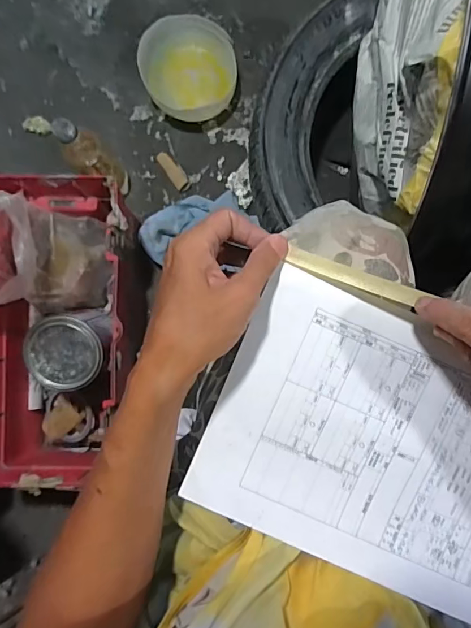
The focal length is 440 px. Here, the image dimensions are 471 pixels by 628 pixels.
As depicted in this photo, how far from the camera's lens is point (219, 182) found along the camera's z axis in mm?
804

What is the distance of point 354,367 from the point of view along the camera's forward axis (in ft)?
1.12

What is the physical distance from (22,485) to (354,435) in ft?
1.55

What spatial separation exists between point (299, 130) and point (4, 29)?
0.60 m

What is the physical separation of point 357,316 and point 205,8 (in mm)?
752

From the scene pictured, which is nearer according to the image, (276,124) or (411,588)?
(411,588)

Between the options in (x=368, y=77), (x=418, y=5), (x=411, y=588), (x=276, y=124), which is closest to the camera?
(x=411, y=588)

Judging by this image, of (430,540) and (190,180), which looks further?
(190,180)

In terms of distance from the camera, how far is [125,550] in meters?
0.31

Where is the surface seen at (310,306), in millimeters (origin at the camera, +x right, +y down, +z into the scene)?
(60, -4, 343)

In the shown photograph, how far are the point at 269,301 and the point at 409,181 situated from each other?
20.0 cm

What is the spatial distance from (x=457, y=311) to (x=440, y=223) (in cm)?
17.8

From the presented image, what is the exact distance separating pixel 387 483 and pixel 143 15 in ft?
2.86

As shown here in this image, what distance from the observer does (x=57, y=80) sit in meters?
0.86

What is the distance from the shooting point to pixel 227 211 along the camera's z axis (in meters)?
0.34

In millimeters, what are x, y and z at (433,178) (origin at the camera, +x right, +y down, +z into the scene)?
(160, -108, 349)

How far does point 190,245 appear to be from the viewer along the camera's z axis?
311 mm

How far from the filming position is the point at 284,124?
0.64m

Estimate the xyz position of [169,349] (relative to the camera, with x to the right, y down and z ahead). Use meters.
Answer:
(-0.040, 0.024, 0.285)

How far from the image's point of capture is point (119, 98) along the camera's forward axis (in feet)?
2.77

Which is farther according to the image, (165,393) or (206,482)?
(206,482)

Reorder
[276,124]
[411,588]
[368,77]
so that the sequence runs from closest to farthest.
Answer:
[411,588], [368,77], [276,124]

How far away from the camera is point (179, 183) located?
799 millimetres
